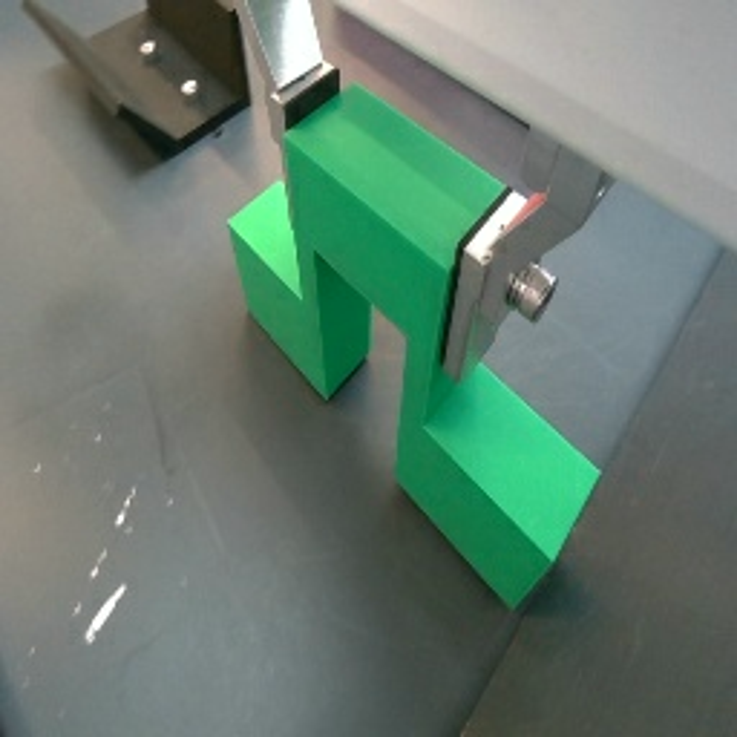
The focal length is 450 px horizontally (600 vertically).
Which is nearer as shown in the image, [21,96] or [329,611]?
[329,611]

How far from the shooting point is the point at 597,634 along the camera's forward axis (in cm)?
14.7

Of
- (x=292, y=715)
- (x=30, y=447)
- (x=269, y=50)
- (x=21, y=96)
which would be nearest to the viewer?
(x=269, y=50)

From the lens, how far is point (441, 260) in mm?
110

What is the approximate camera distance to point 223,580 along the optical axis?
17.8 cm

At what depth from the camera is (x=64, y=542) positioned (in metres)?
0.182

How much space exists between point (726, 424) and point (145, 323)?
10.23 inches

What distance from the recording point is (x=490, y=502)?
144 mm

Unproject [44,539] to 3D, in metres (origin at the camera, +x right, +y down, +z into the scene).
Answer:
(-0.130, 0.053, 0.182)

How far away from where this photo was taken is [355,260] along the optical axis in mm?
137

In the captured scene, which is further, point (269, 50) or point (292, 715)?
point (292, 715)

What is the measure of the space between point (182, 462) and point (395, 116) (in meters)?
0.140

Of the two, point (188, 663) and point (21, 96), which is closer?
point (188, 663)

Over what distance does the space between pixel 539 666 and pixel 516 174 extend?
219 millimetres

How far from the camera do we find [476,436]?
152 millimetres

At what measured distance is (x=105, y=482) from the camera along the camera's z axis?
0.635ft

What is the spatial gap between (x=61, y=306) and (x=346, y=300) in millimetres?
157

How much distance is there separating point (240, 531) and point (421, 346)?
103mm

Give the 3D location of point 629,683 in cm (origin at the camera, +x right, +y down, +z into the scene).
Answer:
(8.0, 7.1, 13.2)

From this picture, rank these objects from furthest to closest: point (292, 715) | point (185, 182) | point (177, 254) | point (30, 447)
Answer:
point (185, 182), point (177, 254), point (30, 447), point (292, 715)

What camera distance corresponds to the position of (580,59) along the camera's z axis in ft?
0.210

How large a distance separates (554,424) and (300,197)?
0.469 feet

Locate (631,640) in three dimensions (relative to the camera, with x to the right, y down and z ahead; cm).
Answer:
(8.5, 6.4, 14.0)
